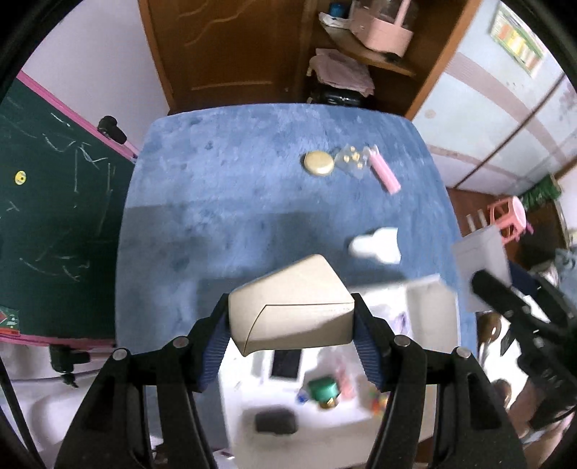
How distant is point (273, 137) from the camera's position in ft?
1.309

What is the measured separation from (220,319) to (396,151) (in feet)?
1.592

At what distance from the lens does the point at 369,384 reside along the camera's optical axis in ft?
0.905

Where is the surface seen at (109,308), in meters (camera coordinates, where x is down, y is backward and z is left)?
(0.156, -0.376, 0.421)

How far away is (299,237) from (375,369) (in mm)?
279

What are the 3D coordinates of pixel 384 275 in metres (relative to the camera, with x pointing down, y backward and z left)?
(0.055, -0.332, -0.154)

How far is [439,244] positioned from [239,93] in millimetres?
1422

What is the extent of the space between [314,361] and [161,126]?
0.553m

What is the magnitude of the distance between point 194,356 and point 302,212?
306 mm

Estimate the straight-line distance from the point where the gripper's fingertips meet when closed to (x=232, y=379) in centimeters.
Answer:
20.7

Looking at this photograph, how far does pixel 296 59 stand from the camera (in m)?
0.978

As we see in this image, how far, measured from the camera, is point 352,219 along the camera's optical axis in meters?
0.358

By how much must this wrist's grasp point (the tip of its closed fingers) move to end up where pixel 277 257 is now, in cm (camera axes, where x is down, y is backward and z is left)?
(-1.2, -19.7, 1.7)

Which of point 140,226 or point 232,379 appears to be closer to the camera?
point 232,379

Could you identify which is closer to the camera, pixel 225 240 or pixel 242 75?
pixel 225 240

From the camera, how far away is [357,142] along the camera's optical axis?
1.360ft

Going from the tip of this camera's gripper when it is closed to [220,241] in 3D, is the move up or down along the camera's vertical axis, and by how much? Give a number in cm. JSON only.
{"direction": "up", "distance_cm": 3.5}

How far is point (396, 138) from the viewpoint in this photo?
17.07 inches

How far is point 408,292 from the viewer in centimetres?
32.3

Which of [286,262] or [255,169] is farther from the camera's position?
[255,169]

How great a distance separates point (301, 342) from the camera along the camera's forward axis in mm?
95

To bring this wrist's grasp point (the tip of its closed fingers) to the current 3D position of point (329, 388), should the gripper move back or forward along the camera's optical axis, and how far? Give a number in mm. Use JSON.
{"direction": "forward", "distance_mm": 108}

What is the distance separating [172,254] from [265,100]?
4.475 ft

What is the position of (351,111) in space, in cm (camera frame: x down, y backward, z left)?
(-30.8, -44.7, -14.7)

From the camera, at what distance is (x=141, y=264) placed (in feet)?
0.991

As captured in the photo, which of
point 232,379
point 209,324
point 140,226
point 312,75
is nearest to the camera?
point 209,324

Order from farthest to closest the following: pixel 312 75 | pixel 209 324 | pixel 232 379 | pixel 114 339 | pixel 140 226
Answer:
pixel 312 75 > pixel 114 339 > pixel 140 226 > pixel 232 379 > pixel 209 324
